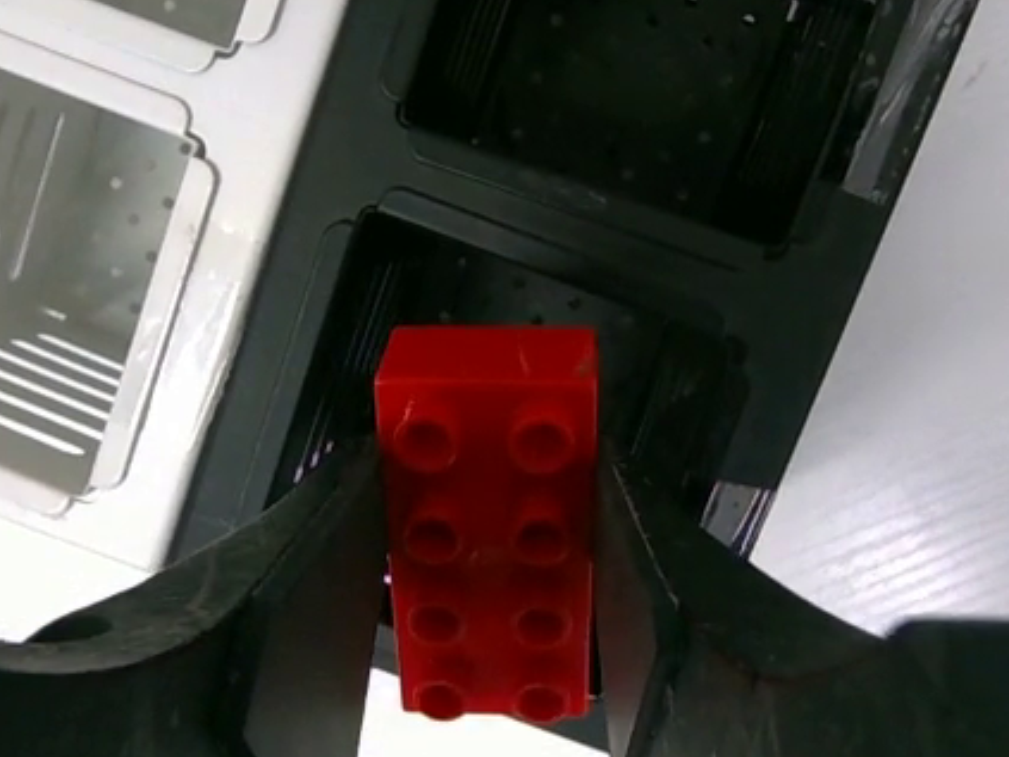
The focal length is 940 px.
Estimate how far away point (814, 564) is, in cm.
30.9
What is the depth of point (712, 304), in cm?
17.2
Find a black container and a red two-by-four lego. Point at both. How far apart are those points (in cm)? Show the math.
Black container: at (540, 216), depth ≈ 17.2 cm
Red two-by-four lego: at (490, 517), depth ≈ 14.2 cm
Difference across the image ≈ 5.0 cm
Depth difference = 17.2 - 14.2 = 3.0 cm
Total distance = √(difference across the image² + depth difference²) = √(5.0² + 3.0²) = 5.8 cm
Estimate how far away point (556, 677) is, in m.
0.153
